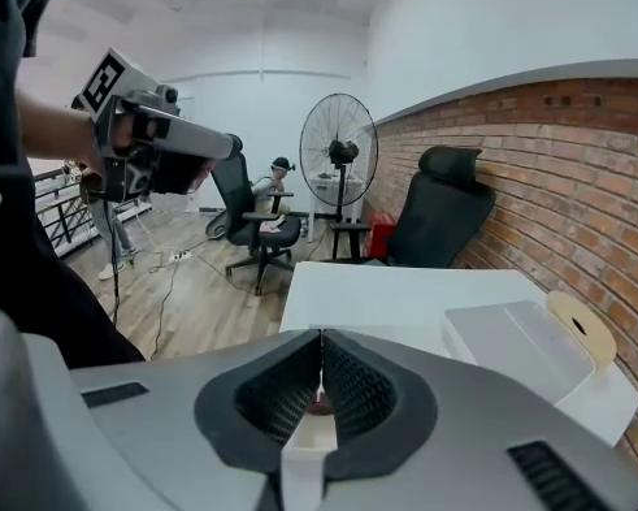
**Is pixel (430, 230) more in the foreground than the fan at (338, 155)? Return a boolean.**
true

**How much is the distance from pixel (430, 230) to the fan at (338, 155), in m?**
0.80 m

**Which of pixel (285, 269) and pixel (267, 89) is at the greater distance from the camera?**
pixel (267, 89)

**What's the camera depth reading for pixel (360, 78), in m?**
2.06 m

